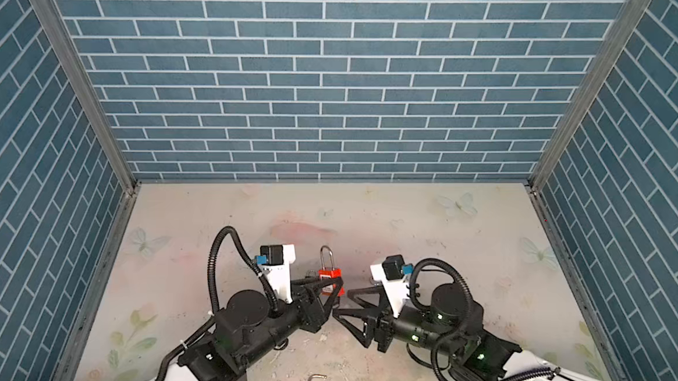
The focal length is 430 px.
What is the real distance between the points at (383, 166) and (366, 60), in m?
0.338
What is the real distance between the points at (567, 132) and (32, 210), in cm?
127.4
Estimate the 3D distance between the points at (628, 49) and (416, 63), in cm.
44.7
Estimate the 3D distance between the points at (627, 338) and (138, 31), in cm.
125.2
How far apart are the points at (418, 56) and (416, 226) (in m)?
0.423
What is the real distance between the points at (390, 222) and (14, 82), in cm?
87.5
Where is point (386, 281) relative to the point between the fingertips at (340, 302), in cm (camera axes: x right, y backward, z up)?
6.8, 7.5, 4.8
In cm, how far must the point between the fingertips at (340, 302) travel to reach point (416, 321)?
13.6
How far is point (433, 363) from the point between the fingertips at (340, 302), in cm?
18.4
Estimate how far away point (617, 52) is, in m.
0.948
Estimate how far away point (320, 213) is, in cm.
116.7
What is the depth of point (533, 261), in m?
1.075
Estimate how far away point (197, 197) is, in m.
1.216
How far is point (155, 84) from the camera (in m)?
1.030
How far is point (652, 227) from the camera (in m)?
0.842
